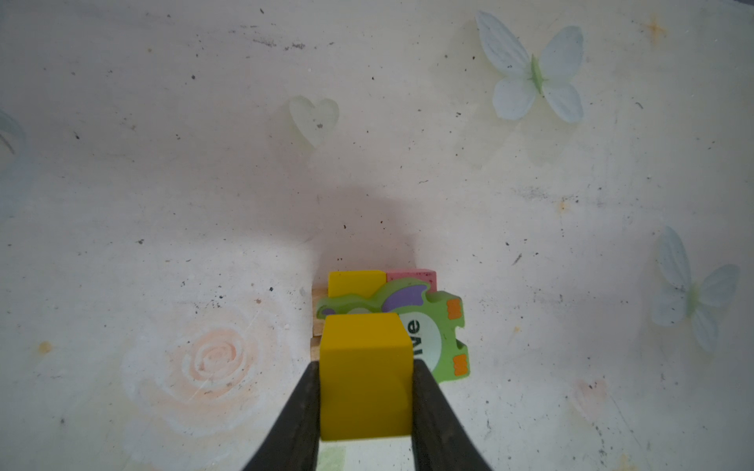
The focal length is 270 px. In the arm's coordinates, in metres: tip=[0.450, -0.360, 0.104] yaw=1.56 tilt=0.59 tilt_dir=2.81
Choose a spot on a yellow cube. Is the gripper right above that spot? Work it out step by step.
Yellow cube: pixel (365, 347)
Spot straight below the gripper: (365, 379)
Gap right in the image ≈ -0.002 m
Gap up in the image ≈ 0.013 m
Image right, in the arm's axes = (cos(yaw), sin(yaw)) = (cos(1.56), sin(1.56)) = (0.011, 1.000)
Image up, in the arm's axes = (-sin(yaw), cos(yaw)) = (-1.000, 0.011)
Move = gap right × image right + gap up × image up = -0.002 × (0.011, 1.000) + 0.013 × (-1.000, 0.011) = (-0.013, -0.002) m
New position = tip + move = (0.450, -0.360) + (-0.013, -0.002) = (0.437, -0.362) m
Distance to move = √((-0.013)² + (-0.002)²) = 0.013 m
Lined up (within 0.02 m)? 0.013 < 0.02, so yes
